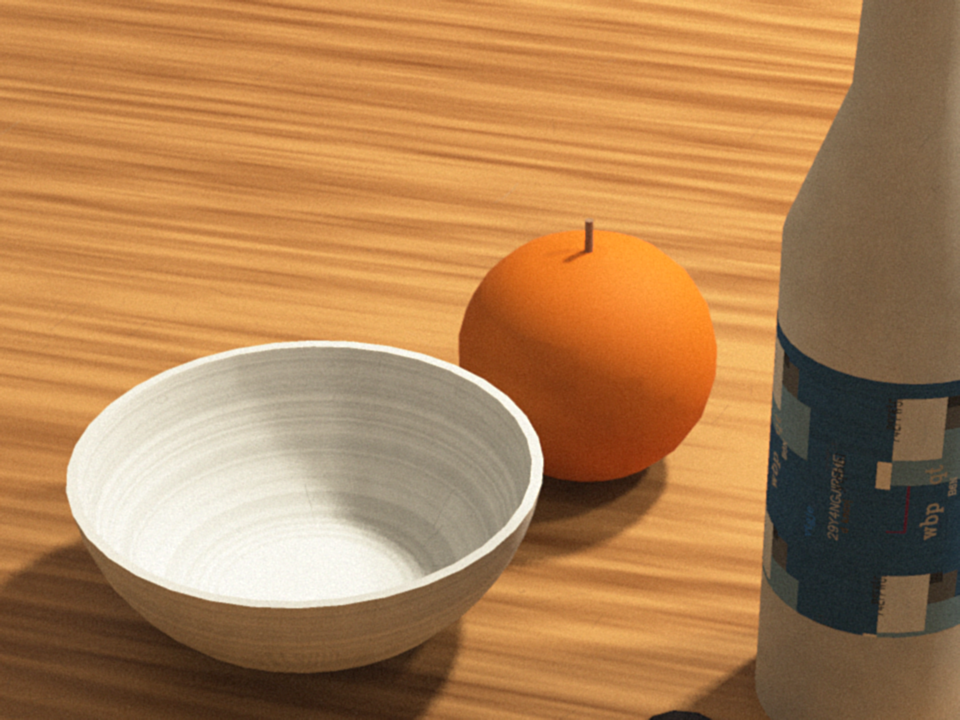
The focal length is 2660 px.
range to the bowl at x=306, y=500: 773 millimetres
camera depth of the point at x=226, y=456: 771 millimetres
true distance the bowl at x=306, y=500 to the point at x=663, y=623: 113 millimetres
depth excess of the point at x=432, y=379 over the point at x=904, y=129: 159 millimetres
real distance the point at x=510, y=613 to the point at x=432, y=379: 73 millimetres
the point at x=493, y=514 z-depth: 742 millimetres
